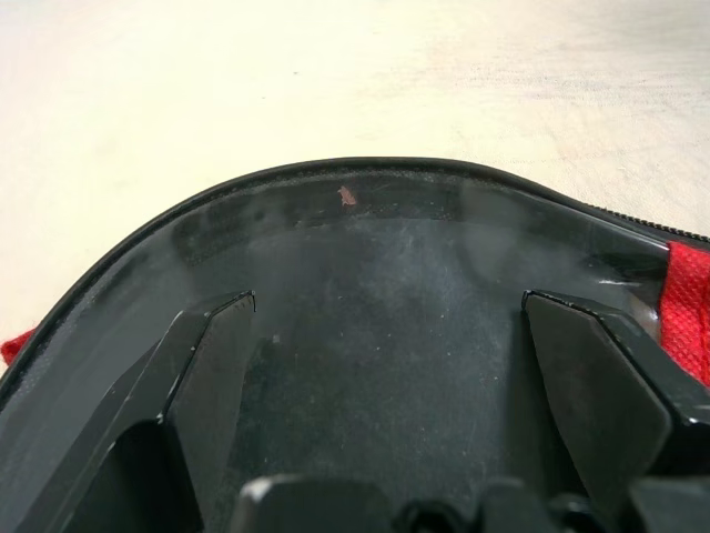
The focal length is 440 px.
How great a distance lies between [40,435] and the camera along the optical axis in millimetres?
98

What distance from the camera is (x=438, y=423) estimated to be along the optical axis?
95 millimetres

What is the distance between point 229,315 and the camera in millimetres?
86

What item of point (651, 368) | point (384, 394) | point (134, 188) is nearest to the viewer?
point (651, 368)

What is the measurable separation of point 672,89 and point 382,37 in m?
0.121

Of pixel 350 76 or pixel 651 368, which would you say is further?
pixel 350 76

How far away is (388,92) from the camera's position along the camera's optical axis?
7.06 inches

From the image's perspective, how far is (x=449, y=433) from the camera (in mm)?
93

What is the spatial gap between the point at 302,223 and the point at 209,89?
0.106m

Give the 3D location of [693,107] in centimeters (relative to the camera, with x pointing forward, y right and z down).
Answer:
(14.8, 11.6, -5.5)

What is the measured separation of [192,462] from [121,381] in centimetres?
1.6

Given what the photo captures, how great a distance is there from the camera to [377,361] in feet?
0.340

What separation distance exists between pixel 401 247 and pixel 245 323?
0.047 metres

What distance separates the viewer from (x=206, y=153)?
167 mm

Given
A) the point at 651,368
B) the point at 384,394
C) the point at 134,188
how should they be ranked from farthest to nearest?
the point at 134,188, the point at 384,394, the point at 651,368

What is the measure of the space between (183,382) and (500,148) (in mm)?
130

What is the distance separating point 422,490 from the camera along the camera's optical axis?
88 millimetres

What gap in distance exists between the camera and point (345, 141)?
0.540ft

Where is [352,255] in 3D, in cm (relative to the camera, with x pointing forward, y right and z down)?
(12.2, -0.1, -0.3)

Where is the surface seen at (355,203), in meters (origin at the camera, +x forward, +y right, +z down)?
(0.130, 0.000, -0.019)

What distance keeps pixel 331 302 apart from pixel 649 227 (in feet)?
0.301

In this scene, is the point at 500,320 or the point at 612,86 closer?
the point at 500,320

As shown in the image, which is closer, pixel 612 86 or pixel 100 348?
pixel 100 348
